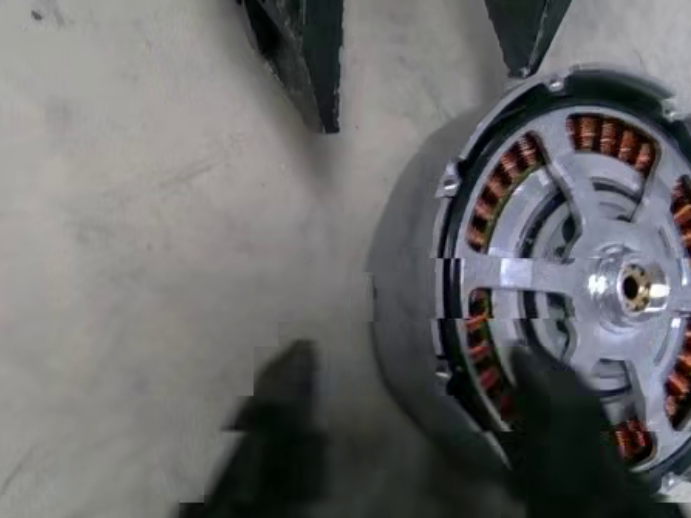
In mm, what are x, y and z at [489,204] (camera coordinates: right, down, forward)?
(25, -9, 107)

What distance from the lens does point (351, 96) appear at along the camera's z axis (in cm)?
13.2

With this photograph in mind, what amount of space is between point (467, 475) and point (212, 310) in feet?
0.191

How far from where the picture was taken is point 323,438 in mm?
105

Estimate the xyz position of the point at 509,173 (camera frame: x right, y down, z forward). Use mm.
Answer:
(29, -15, 107)

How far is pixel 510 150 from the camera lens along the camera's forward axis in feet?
0.354

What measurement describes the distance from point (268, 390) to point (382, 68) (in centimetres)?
7.8

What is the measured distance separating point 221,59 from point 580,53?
9.6cm

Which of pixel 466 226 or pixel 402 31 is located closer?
pixel 466 226

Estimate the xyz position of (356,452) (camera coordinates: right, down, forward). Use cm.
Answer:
(0.2, 3.5, 10.9)

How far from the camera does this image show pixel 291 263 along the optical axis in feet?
0.405

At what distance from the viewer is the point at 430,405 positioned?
10.6cm

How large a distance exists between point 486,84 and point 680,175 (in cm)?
4.9

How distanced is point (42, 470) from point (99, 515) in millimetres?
13

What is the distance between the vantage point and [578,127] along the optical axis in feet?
0.378

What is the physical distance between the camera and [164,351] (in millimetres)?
112

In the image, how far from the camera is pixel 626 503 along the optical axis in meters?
0.069

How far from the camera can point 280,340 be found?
120 millimetres

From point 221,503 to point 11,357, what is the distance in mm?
54
